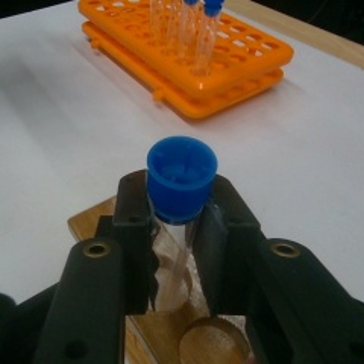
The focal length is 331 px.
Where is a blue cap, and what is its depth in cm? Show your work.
Pixel: (181, 168)
Edges: (182, 136), (182, 223)
Size in pixels = 223 - 136 = 87 px
Actual size: about 2.2 cm
Depth = focal length * actual size / size in pixels = 331 * 2.2 / 87 = 8.4 cm
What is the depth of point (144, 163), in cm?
28.3
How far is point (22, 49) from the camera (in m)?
0.429
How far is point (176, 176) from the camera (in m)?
0.086
